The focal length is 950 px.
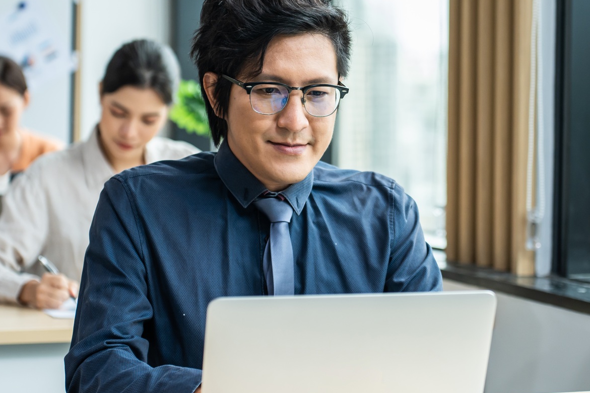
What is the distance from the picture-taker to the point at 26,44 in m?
4.62

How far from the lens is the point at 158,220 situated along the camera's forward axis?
1.52 metres

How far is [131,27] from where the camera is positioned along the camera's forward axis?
5.15m

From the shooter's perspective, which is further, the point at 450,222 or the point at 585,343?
the point at 450,222

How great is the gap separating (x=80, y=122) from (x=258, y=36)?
11.9ft

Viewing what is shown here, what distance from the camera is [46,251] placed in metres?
2.88

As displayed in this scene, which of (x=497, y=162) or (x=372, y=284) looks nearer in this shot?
(x=372, y=284)

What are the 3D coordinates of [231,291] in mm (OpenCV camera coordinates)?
(-99, 149, 1510)

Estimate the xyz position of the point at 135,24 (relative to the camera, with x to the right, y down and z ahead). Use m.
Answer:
(-0.86, -0.93, 5.16)

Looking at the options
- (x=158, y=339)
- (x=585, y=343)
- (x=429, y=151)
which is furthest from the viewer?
(x=429, y=151)

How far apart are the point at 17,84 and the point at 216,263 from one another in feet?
9.63

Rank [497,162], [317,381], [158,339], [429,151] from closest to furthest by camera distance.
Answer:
[317,381] < [158,339] < [497,162] < [429,151]

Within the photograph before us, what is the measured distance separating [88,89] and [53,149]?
0.84m

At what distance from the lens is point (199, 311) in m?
1.49

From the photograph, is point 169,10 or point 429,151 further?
point 169,10

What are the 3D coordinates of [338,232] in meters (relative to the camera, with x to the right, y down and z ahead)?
(0.08, 0.06, 1.62)

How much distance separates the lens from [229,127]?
1.58 metres

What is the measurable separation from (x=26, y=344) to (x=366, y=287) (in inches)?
39.9

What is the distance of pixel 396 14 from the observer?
3.64 meters

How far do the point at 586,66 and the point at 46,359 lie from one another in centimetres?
150

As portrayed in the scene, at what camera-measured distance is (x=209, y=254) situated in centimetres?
152

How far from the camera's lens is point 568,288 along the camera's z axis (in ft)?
7.39

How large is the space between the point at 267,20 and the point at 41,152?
9.79 ft
